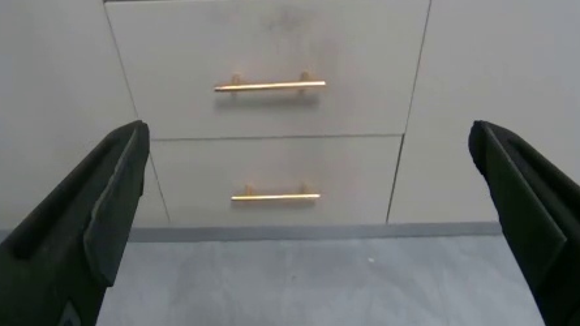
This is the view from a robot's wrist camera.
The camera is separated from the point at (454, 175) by 0.758 m.
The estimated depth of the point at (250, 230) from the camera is 0.871 m.
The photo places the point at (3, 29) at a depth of 0.548 m.
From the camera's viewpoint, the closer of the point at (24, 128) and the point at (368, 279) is the point at (24, 128).
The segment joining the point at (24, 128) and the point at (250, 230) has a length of 0.442 m.
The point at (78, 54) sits 0.575 m from the camera.
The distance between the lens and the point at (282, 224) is 0.870 m.
